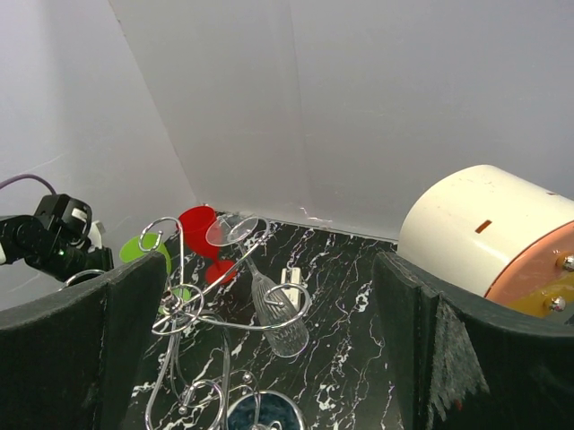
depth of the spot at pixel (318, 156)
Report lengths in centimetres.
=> 78.5 centimetres.
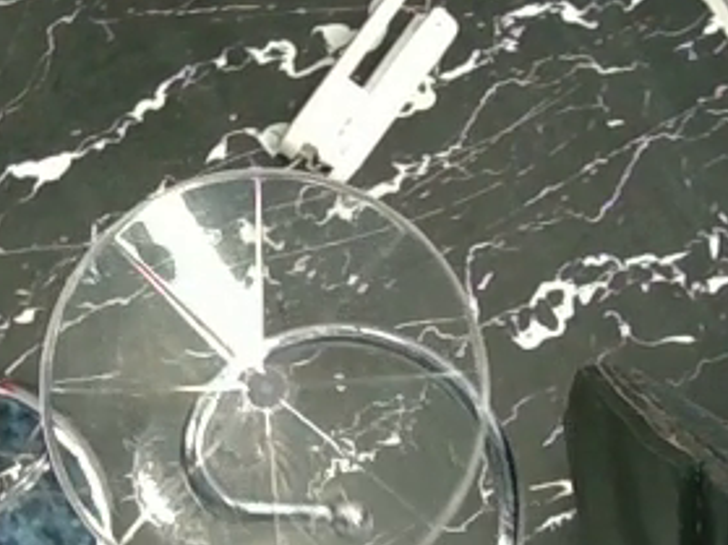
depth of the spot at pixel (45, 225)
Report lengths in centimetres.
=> 46.1 centimetres.
